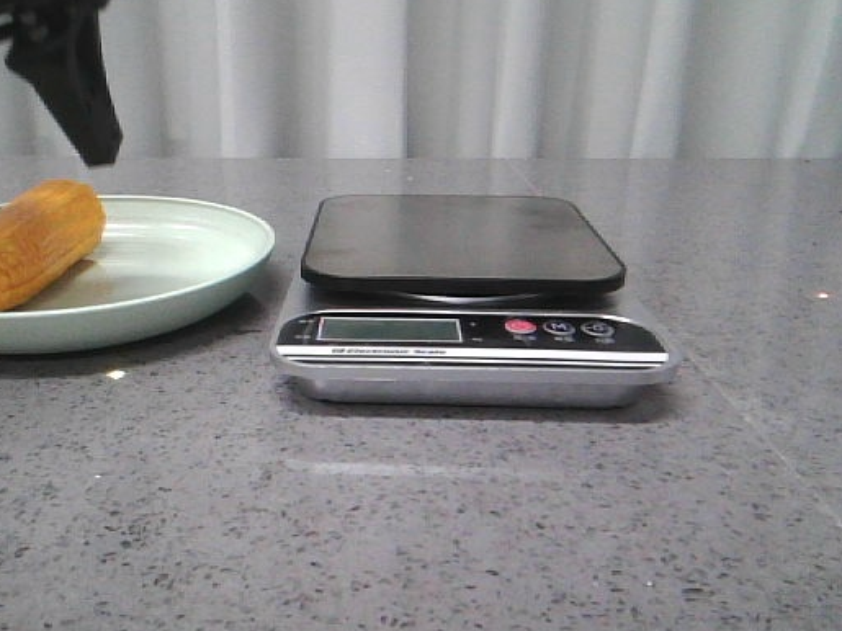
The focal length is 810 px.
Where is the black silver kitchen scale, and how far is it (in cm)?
(442, 290), 32.3 cm
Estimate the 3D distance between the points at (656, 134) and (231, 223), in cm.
48.2
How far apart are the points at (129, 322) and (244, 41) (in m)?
0.50
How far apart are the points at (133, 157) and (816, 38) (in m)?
0.64
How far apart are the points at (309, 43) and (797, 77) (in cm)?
45.9
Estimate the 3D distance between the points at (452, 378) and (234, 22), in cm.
55.9
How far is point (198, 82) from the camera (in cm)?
80.3
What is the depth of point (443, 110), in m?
0.82
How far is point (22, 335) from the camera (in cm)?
30.7
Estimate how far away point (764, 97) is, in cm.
78.9
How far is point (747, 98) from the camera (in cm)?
80.1
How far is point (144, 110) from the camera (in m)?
0.78
